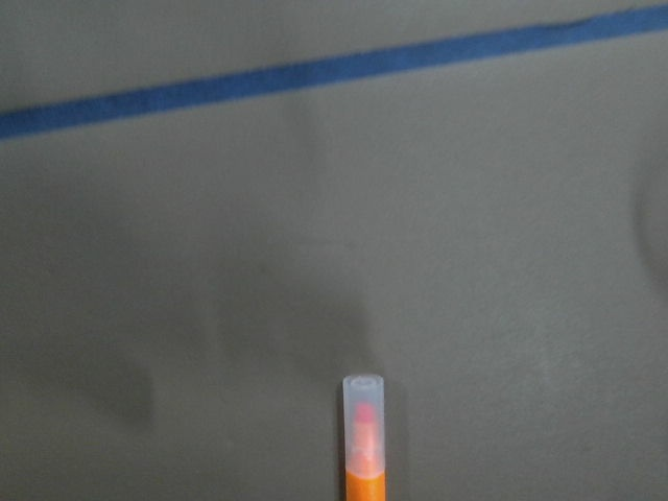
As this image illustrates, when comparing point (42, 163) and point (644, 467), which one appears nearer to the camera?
point (42, 163)

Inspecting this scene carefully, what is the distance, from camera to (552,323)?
196 millimetres

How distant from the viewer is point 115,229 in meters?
0.179

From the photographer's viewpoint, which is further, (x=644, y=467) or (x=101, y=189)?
(x=644, y=467)

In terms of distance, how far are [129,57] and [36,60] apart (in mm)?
33

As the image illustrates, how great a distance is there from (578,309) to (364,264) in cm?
8.9

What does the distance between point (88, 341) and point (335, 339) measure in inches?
3.66

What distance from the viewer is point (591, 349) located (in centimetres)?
19.8

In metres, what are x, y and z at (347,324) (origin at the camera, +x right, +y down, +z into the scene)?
(0.005, 0.028, 0.189)

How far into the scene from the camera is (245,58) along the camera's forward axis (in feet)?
0.582

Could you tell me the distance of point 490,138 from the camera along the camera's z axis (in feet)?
0.614

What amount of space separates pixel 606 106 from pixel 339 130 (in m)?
0.106

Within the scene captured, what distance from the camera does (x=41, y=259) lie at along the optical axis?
0.583 feet

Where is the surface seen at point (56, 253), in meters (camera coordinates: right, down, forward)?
(-0.102, 0.000, 0.178)

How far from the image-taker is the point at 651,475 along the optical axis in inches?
8.11

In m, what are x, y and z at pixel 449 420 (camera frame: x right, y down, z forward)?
(0.046, 0.067, 0.196)

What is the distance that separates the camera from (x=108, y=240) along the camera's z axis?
179 mm

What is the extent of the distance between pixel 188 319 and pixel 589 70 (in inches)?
7.16

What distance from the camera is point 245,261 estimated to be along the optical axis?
18.4 centimetres

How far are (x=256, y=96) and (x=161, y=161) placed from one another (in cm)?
4.2
